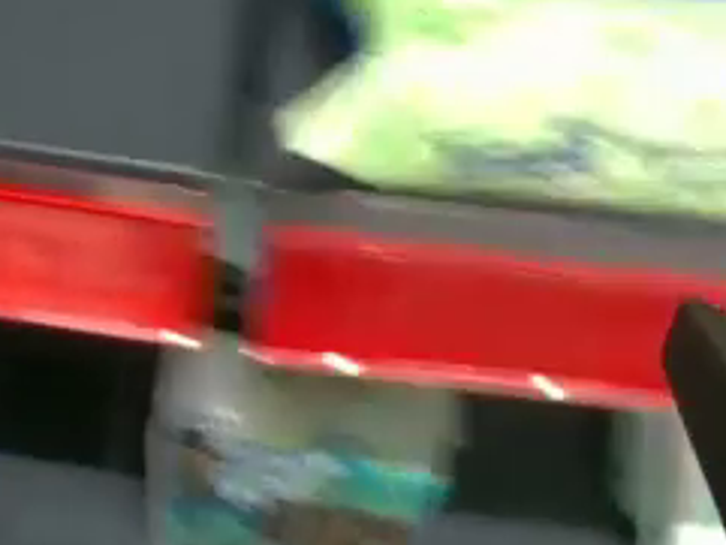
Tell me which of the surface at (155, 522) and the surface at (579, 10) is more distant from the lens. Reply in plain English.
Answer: The surface at (155, 522) lies farther out.
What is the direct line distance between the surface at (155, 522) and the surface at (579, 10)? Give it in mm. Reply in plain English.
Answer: ~413 millimetres
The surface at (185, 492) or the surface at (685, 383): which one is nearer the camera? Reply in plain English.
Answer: The surface at (685, 383) is closer to the camera.
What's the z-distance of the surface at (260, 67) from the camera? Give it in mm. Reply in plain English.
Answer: 281 millimetres or so.
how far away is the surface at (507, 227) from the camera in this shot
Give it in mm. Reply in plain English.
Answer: Approximately 261 millimetres.
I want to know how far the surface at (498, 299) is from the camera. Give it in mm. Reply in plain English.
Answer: Depth: 270 millimetres.
